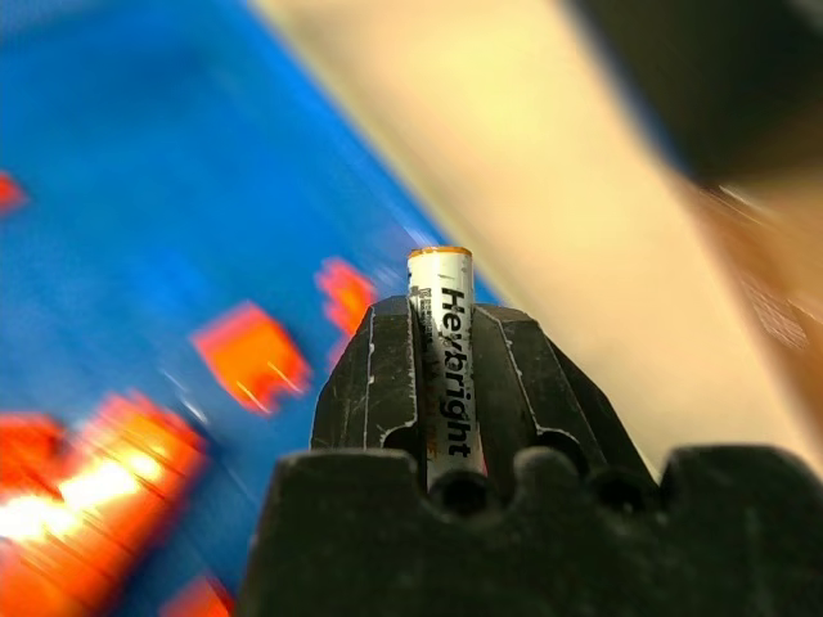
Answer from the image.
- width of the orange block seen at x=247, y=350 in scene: 32 mm
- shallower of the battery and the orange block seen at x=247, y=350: the battery
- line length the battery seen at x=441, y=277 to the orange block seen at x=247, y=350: 129 mm
